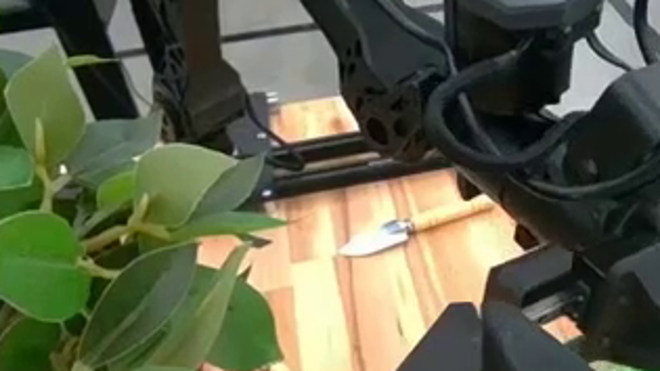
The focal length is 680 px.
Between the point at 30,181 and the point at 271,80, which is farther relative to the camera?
the point at 271,80

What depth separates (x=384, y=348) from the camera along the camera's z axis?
592 mm

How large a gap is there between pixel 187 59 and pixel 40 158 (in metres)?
0.466

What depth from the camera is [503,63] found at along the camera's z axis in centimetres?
31.3

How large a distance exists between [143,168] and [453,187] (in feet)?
1.960

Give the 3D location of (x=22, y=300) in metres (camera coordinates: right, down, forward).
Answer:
(-0.056, 0.021, 0.131)

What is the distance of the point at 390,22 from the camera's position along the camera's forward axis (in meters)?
0.388

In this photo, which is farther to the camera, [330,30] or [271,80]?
[271,80]

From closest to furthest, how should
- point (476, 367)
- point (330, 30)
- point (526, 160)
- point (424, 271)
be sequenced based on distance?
point (476, 367)
point (526, 160)
point (330, 30)
point (424, 271)

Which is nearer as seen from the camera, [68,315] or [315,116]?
[68,315]

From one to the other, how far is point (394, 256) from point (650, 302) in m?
0.421

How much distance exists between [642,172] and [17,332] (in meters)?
0.238

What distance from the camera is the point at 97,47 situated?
119.3cm

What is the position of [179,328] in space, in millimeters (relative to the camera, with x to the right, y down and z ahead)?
(-31, 30, 148)

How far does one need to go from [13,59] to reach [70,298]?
0.250 feet

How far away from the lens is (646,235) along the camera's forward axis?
28.7 cm

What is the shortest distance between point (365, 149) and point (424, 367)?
0.717 meters

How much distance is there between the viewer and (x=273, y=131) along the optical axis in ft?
2.805

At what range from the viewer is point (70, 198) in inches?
7.31

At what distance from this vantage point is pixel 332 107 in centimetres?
88.2

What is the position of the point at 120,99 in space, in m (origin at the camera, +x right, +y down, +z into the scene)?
(-0.355, -0.147, 1.230)

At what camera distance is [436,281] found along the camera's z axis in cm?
63.9

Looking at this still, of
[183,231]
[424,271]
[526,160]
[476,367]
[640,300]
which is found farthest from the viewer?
[424,271]
